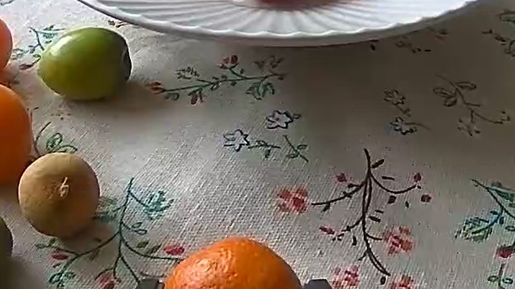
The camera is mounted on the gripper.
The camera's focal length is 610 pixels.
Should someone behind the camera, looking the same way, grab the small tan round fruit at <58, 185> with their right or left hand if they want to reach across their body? right
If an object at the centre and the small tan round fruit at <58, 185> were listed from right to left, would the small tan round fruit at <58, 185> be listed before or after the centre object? after
